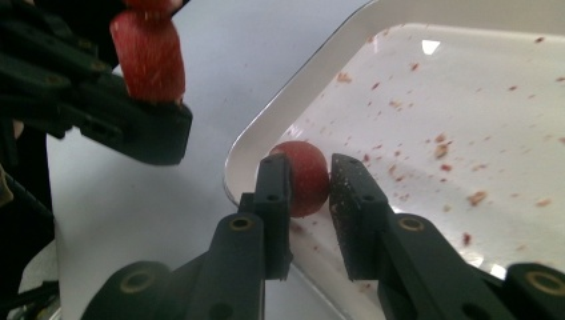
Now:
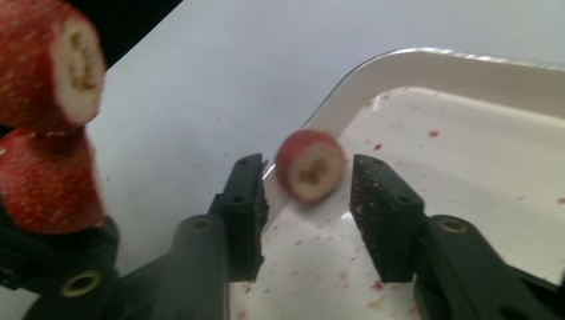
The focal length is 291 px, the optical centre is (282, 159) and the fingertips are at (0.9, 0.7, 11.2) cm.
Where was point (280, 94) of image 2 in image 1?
[298, 41]
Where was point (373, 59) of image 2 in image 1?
[374, 1]
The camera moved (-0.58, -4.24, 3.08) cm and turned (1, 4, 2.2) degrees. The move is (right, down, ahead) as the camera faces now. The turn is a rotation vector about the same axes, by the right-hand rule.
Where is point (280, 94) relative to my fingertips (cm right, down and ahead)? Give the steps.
In image 1: (298, 41)
Lens distortion: small
Without the rotation = (298, 41) rotated by (-1, -4, -2.2) degrees = (273, 47)
Shift in y = 47 − 94 = -47 px
Pixels from centre = 47 − 159 = -112 px
Depth = (focal length × move down − pixels from centre × move ahead) ÷ shift = (291 × (-4.24) − (-112) × 3.08) ÷ (-47) = (-1233.84 − (-344.96)) ÷ (-47) = -888.88 ÷ (-47) = 18.9 cm
Right of the camera = (x − centre x) × depth ÷ focal length = (280 − 282) × 18.9 ÷ 291 = -0.1 cm
Down from the camera = (y − centre y) × depth ÷ focal length = (94 − 159) × 18.9 ÷ 291 = -4.2 cm
From the fingertips = (right, down, depth) − fingertips = (-0.1, -4.2, 18.9) − (0.9, 0.7, 11.2) = (-1.0, -4.9, 7.7) cm
Would closing now pinch that exact spot? no
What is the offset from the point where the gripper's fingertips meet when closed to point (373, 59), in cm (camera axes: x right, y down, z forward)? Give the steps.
In image 1: (374, 1)
Lens distortion: small
Without the rotation = (374, 1) rotated by (-1, -4, -2.2) degrees = (346, 7)
Shift in y = 7 − 59 = -52 px
Pixels from centre = 7 − 159 = -152 px
Depth = (focal length × move down − pixels from centre × move ahead) ÷ shift = (291 × (-4.24) − (-152) × 3.08) ÷ (-52) = (-1233.84 − (-468.16)) ÷ (-52) = -765.68 ÷ (-52) = 14.7 cm
Right of the camera = (x − centre x) × depth ÷ focal length = (373 − 282) × 14.7 ÷ 291 = 4.6 cm
Down from the camera = (y − centre y) × depth ÷ focal length = (59 − 159) × 14.7 ÷ 291 = -5.1 cm
From the fingertips = (right, down, depth) − fingertips = (4.6, -5.1, 14.7) − (0.9, 0.7, 11.2) = (3.7, -5.8, 3.5) cm
Would closing now pinch that exact spot? no
